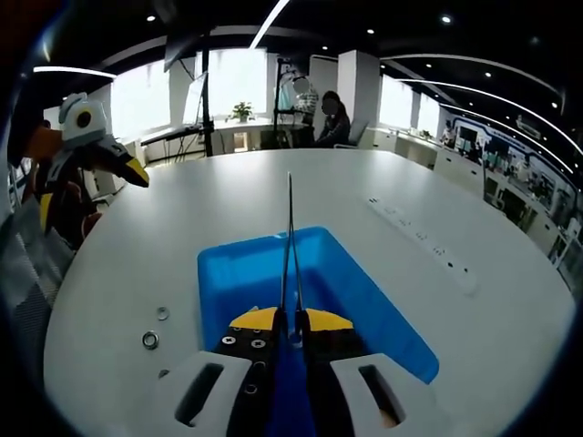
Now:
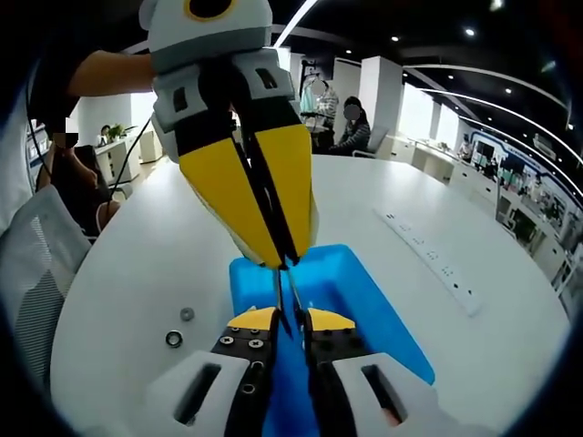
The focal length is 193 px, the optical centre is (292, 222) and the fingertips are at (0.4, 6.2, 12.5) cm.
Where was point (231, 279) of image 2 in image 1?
[199, 270]
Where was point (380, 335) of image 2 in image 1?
[372, 323]
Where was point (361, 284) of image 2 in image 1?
[344, 269]
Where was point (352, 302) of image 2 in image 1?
[336, 288]
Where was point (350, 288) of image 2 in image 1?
[332, 273]
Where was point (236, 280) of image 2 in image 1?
[205, 272]
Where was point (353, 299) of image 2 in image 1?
[338, 285]
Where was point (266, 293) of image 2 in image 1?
[241, 286]
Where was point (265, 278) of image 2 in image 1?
[238, 268]
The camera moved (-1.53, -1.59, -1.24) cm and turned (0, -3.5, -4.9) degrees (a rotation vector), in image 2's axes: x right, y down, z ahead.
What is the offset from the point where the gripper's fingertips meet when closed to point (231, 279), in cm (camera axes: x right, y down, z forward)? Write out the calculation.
In image 1: (199, 270)
Lens distortion: too large to triangulate
Estimated depth ≈ 15.2 cm
Right of the camera ≈ -5.1 cm
Down from the camera ≈ 4.7 cm
Offset = (right, down, depth) - fingertips = (-5.1, 4.7, 15.2) - (0.4, 6.2, 12.5) = (-5.5, -1.5, 2.7) cm
Between the fingers? no
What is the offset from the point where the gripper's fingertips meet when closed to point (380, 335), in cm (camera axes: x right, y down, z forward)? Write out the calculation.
In image 1: (372, 323)
Lens distortion: too large to triangulate
Estimated depth ≈ 13.6 cm
Right of the camera ≈ 7.8 cm
Down from the camera ≈ 10.0 cm
Offset = (right, down, depth) - fingertips = (7.8, 10.0, 13.6) - (0.4, 6.2, 12.5) = (7.4, 3.8, 1.1) cm
Between the fingers? no
